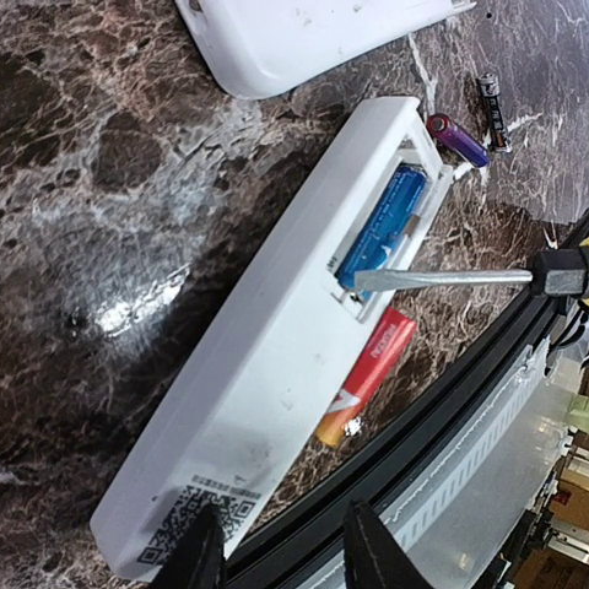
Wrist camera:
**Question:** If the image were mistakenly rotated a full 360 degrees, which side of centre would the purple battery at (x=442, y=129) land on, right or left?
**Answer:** right

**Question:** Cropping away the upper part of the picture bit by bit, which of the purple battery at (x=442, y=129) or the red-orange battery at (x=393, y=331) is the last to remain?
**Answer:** the red-orange battery

